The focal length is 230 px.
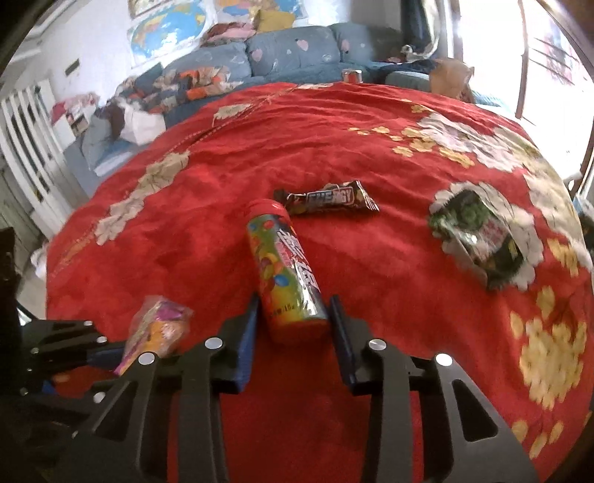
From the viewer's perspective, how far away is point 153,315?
0.111m

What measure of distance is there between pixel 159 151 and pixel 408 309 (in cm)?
49.2

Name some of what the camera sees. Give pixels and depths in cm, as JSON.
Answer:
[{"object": "small can", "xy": [353, 76], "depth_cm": 55.1}, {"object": "brown energy bar wrapper", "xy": [327, 199], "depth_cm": 16.4}, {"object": "green torn packet", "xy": [479, 238], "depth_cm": 11.5}, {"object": "red candy tube", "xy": [286, 268], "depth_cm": 11.6}, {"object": "blue sofa", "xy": [260, 63], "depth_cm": 169.7}]

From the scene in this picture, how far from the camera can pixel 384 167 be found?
0.618ft

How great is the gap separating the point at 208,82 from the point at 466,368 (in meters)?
2.159

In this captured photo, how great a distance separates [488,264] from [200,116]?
58.9cm

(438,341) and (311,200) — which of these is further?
(311,200)

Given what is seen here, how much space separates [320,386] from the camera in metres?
0.094

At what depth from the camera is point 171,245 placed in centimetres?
17.1

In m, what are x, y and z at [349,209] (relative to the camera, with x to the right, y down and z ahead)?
(0.040, -0.026, 0.164)

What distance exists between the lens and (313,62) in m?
1.776

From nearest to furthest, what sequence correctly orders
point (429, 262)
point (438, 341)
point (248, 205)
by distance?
point (438, 341) → point (429, 262) → point (248, 205)

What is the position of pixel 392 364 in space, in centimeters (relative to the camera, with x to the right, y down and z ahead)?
(3.4, 4.2, 6.6)

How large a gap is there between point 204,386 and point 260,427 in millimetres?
52

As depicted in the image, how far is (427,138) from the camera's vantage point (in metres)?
0.217

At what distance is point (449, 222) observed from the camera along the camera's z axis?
13.3cm

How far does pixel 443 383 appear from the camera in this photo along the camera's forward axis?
0.054 m

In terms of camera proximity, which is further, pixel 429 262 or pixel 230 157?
pixel 230 157
